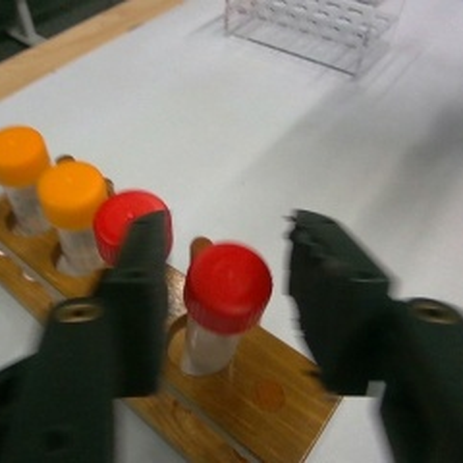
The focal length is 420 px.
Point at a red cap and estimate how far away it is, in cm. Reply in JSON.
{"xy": [228, 282], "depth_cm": 8.6}
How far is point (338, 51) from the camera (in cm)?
41.9
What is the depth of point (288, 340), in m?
0.23
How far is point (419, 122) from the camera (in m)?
0.35
